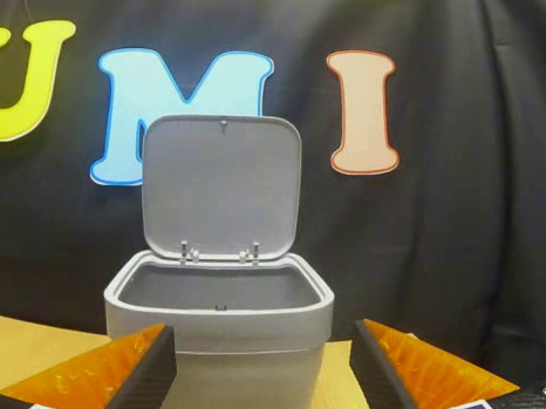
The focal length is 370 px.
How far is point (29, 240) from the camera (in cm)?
63.9
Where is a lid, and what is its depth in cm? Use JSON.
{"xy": [219, 157], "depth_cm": 44.0}
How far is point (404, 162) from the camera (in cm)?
78.8
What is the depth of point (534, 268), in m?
0.670
